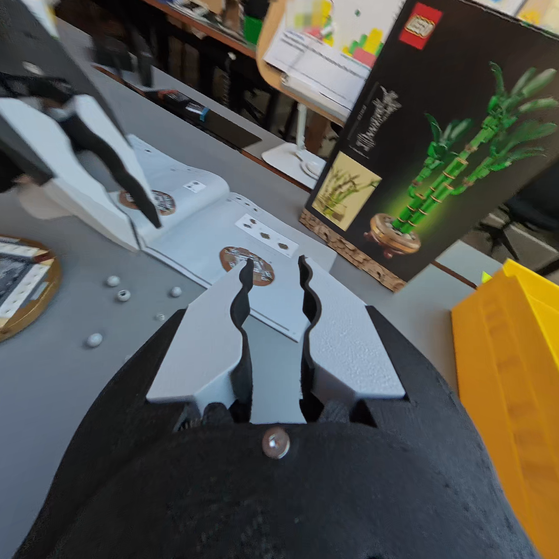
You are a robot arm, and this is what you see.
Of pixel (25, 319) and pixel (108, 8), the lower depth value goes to pixel (25, 319).
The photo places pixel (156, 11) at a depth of 1.596 m.
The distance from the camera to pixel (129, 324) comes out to 0.203 m.
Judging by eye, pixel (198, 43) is 1.539 m from the camera.
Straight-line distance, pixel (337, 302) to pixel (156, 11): 2.520 m.
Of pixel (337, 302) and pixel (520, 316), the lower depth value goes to pixel (337, 302).
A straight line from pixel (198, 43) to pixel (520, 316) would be 2.191 m long.
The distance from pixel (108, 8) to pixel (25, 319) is 3.086 m.
